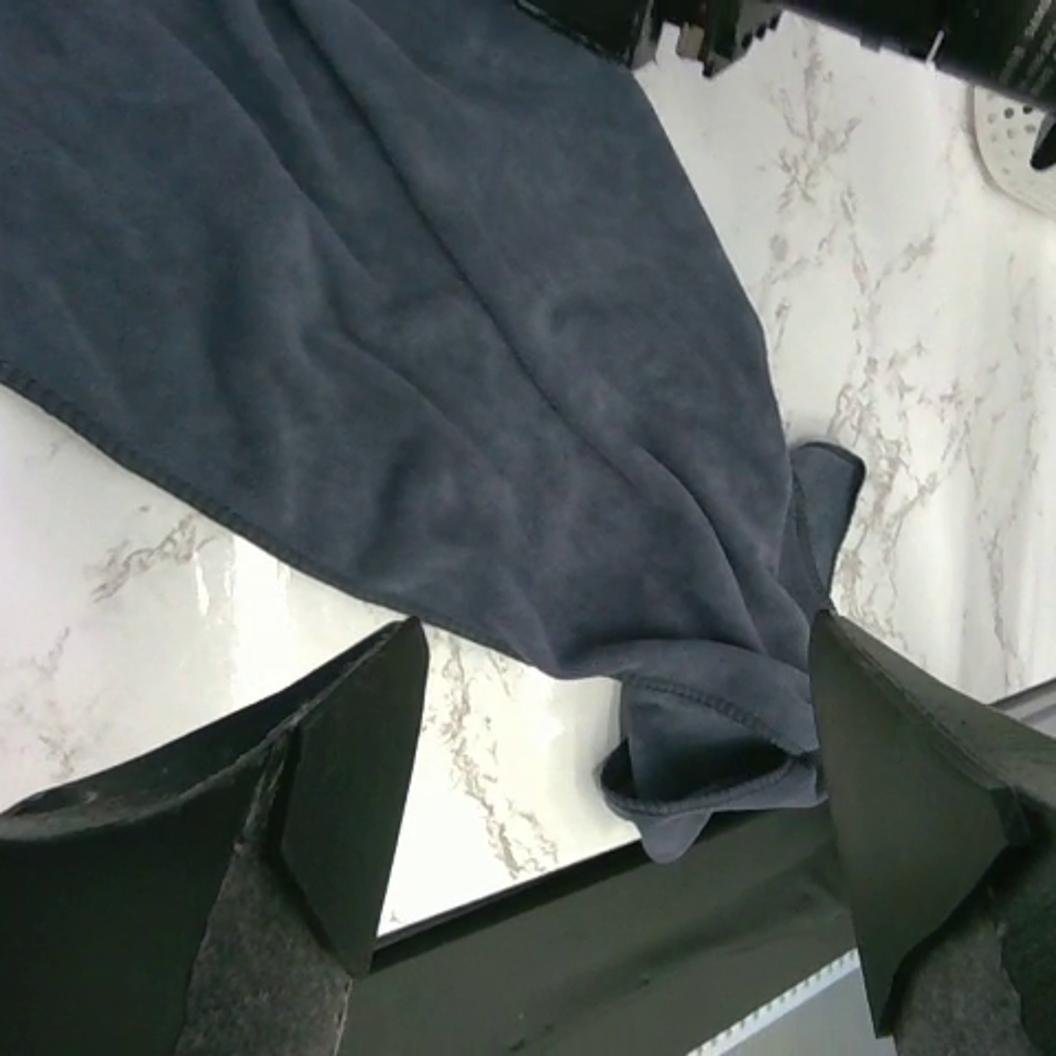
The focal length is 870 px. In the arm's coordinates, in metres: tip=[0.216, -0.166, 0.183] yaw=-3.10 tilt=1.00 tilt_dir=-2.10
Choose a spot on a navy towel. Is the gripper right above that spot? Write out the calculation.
Navy towel: pixel (368, 273)
Where the gripper would land: (278, 553)
Gap right in the image ≈ 0.031 m
Gap up in the image ≈ 0.092 m
Image right, in the arm's axes = (cos(yaw), sin(yaw)) = (cos(-3.10), sin(-3.10)) = (-0.999, -0.042)
Image up, in the arm's axes = (-sin(yaw), cos(yaw)) = (0.042, -0.999)
Move = gap right · image right + gap up · image up = 0.031 · (-0.999, -0.042) + 0.092 · (0.042, -0.999) = (-0.027, -0.093) m
Target = tip + move = (0.216, -0.166) + (-0.027, -0.093) = (0.189, -0.259) m
Length of the move = √((-0.027)² + (-0.093)²) = 0.097 m
Lined up (within 0.02 m)? 0.097 ≥ 0.02, so no
